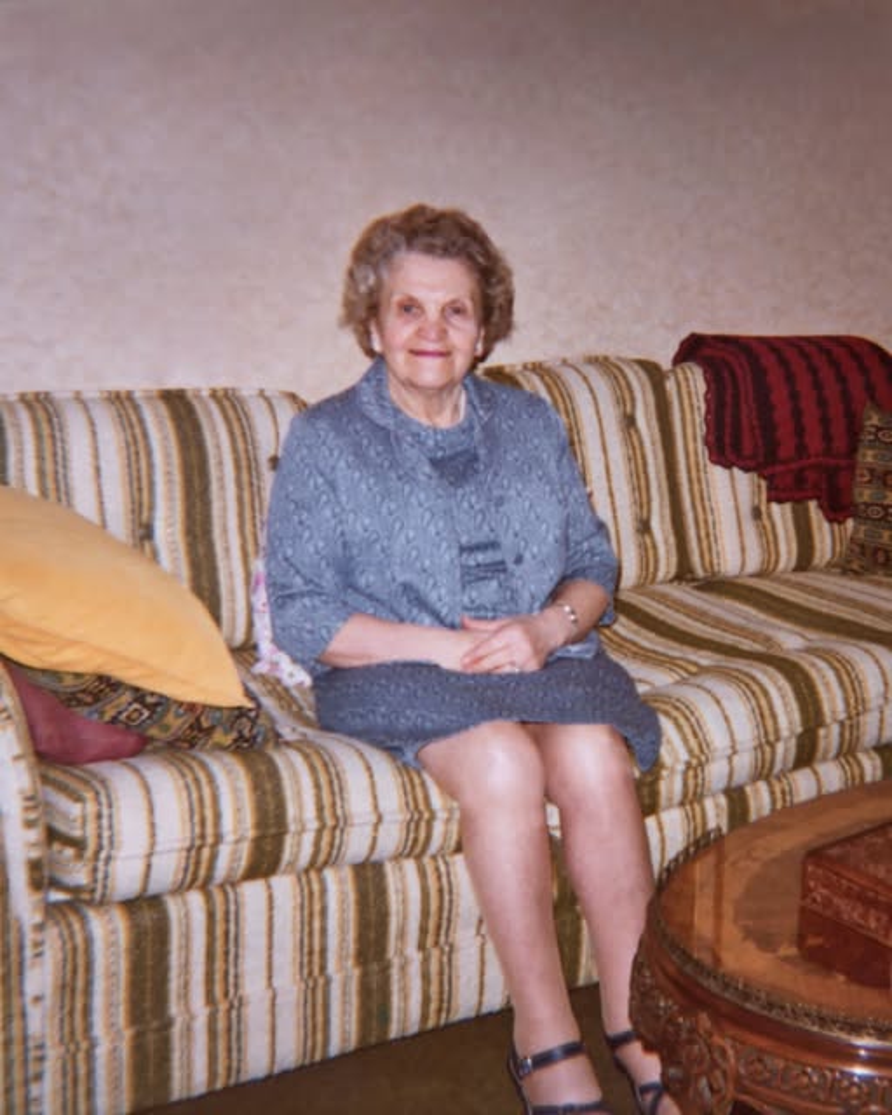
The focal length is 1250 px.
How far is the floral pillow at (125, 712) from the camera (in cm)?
168.8
